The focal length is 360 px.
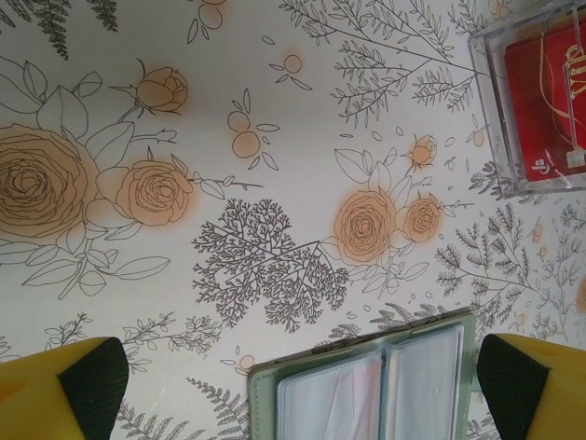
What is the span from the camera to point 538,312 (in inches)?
11.20

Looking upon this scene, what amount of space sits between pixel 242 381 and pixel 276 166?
10.4 cm

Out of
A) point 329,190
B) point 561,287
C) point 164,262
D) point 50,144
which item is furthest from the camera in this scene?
point 561,287

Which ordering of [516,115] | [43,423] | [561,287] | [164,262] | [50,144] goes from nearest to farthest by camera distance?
1. [43,423]
2. [50,144]
3. [164,262]
4. [516,115]
5. [561,287]

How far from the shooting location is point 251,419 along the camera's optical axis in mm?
177

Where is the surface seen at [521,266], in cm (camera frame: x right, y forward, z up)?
(16.8, 26.4, -3.4)

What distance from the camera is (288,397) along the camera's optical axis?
183mm

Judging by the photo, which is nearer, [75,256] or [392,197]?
[75,256]

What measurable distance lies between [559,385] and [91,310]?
0.147 m

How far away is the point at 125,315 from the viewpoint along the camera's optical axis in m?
0.146

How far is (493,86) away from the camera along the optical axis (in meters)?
0.219

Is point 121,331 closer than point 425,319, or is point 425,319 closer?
point 121,331

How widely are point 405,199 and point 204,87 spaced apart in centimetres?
12.2

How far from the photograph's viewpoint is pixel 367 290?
201mm

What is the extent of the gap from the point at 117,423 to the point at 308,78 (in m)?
0.171

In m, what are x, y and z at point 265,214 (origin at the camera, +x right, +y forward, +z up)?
(-0.013, 0.167, 0.002)

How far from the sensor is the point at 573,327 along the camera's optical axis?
1.027ft

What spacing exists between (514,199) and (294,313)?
17.8cm

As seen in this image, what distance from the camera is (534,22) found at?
0.203 meters

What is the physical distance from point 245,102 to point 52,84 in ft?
0.229

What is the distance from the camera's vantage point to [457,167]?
0.717 ft

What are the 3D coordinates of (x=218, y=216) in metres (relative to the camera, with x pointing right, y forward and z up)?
(-0.032, 0.157, 0.001)

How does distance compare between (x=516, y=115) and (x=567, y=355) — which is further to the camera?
(x=516, y=115)
